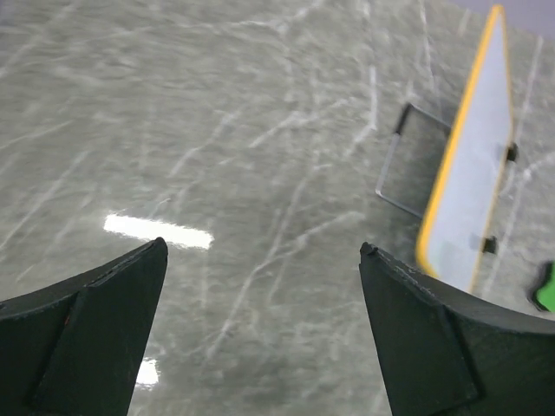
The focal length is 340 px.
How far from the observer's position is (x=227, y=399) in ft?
1.17

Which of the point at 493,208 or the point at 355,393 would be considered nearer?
the point at 355,393

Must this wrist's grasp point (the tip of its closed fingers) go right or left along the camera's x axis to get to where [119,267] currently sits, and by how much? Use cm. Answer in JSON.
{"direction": "left", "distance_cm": 4.5}

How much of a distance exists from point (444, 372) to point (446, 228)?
0.26 m

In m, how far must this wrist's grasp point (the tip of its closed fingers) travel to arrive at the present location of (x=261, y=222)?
0.26

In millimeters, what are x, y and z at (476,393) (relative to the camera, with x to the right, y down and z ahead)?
(39, 36, 65)

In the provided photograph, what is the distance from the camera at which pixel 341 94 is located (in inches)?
18.45

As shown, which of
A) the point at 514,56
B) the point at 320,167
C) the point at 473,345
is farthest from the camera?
the point at 514,56

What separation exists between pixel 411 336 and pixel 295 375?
0.32m

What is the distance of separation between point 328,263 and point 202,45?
321mm

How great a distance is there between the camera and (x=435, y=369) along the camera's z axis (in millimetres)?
79

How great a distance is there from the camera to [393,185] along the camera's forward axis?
45.7 centimetres

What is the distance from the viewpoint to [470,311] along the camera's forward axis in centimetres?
7.7

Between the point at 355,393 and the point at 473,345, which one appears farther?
the point at 355,393

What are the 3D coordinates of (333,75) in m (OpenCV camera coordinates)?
(0.080, -0.188, 0.473)

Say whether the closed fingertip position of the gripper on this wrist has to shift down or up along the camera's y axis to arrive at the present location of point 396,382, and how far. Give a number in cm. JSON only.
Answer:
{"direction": "down", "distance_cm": 3.6}

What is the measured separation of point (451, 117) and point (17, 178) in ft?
1.86

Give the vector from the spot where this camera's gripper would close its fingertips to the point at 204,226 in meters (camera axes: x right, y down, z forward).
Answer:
(-0.076, 0.001, 0.238)

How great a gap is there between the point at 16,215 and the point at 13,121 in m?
0.10

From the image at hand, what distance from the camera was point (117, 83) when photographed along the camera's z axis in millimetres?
401

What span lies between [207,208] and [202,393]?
197 millimetres

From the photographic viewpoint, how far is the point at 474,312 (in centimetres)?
7.6

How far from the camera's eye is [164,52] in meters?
0.42

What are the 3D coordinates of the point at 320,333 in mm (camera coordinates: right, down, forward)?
(51, 143, 392)

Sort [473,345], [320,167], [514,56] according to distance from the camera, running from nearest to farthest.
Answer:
1. [473,345]
2. [320,167]
3. [514,56]

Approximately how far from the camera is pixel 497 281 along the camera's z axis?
46.3cm

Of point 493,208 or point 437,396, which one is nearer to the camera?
point 437,396
